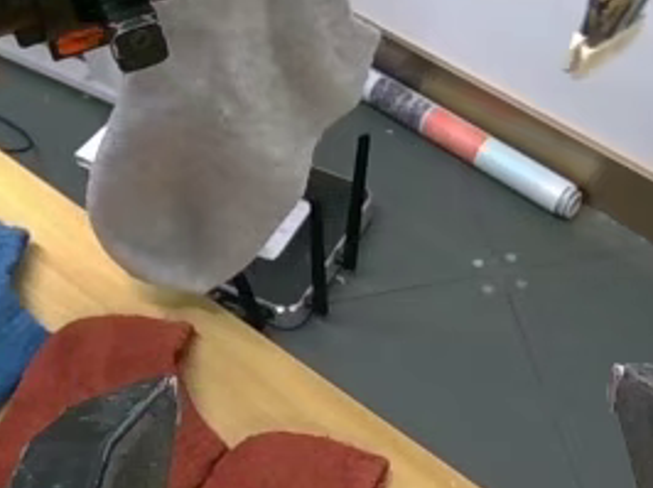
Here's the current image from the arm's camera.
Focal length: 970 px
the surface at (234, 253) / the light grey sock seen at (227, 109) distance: 7.7 centimeters.
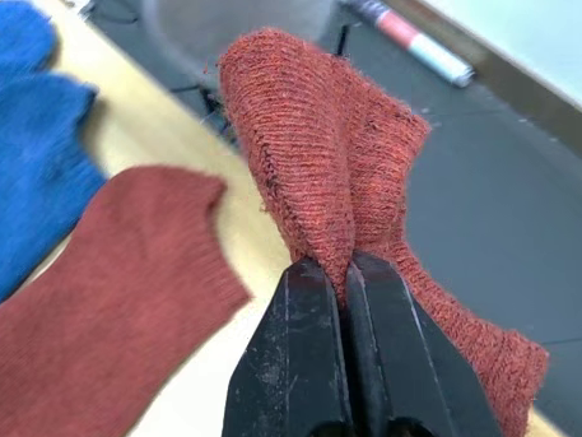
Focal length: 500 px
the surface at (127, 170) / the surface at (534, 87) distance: 93.3 centimeters.
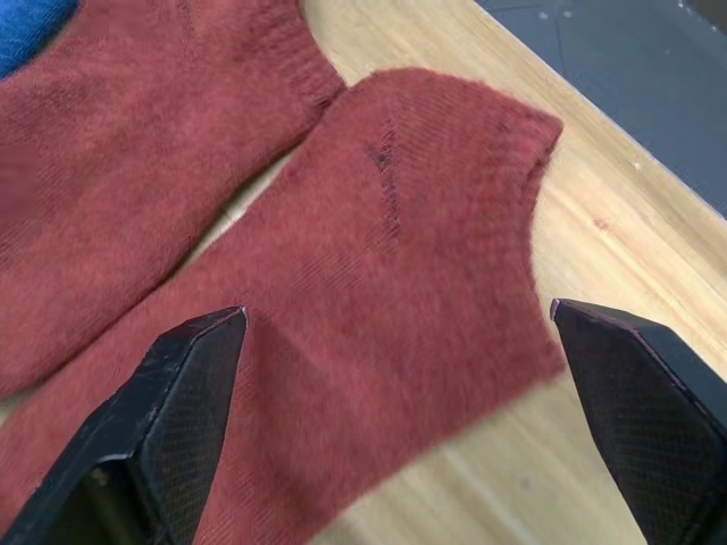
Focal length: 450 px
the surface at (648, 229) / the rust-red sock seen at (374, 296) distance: 8.2 centimeters.
